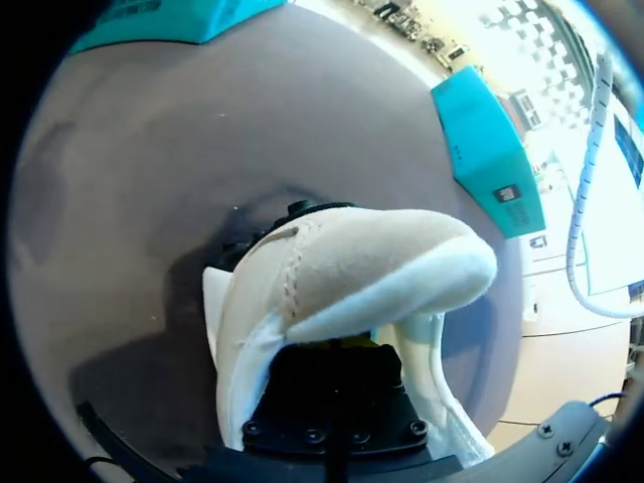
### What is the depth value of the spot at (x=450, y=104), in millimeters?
Looks like 326 mm.

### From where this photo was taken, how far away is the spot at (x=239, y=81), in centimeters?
The spot at (x=239, y=81) sits about 13.1 cm away.

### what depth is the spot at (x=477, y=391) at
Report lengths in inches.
I'd say 10.6 in.

